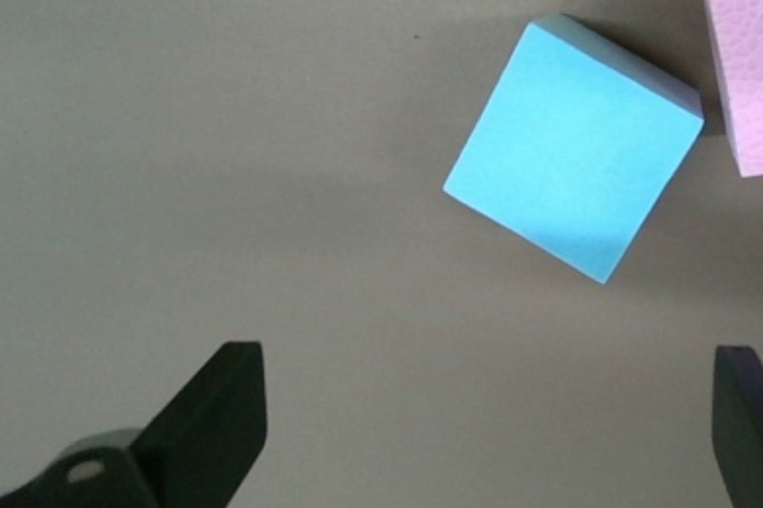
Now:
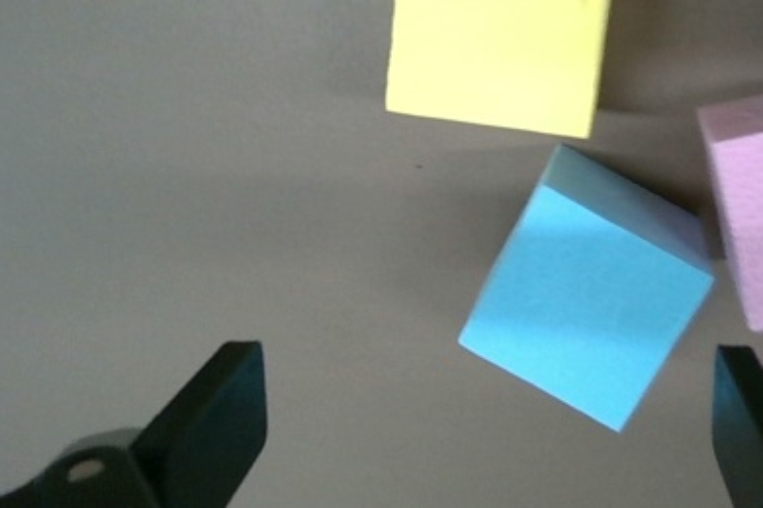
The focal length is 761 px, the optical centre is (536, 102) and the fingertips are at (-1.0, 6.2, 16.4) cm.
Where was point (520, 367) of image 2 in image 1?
[503, 214]
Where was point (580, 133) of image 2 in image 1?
out of view
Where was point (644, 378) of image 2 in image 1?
[631, 226]
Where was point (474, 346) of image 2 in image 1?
[458, 193]
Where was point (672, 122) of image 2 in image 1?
out of view
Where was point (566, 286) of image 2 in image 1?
[552, 131]
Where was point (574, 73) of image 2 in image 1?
out of view
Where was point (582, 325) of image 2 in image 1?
[568, 172]
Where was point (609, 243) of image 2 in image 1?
[597, 85]
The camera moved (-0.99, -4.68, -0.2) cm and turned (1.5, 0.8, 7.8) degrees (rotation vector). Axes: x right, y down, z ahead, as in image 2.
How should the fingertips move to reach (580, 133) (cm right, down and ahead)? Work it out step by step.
In image 1: out of view, so can't triangulate
Depth by eye ≈ 22.4 cm
Right of the camera = (x - centre x) * depth / focal length = (580 - 536) * 22.4 / 761 = 1.3 cm
Down from the camera = (y - centre y) * depth / focal length = (133 - 102) * 22.4 / 761 = 0.9 cm
From the fingertips = (right, down, depth) - fingertips = (1.3, 0.9, 22.4) - (-1.0, 6.2, 16.4) = (2.3, -5.3, 6.0) cm
Between the fingers? no
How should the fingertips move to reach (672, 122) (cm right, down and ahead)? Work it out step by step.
In image 1: out of view, so can't triangulate
Depth by eye ≈ 27.9 cm
Right of the camera = (x - centre x) * depth / focal length = (672 - 536) * 27.9 / 761 = 5.0 cm
Down from the camera = (y - centre y) * depth / focal length = (122 - 102) * 27.9 / 761 = 0.7 cm
From the fingertips = (right, down, depth) - fingertips = (5.0, 0.7, 27.9) - (-1.0, 6.2, 16.4) = (6.0, -5.5, 11.5) cm
Between the fingers? no
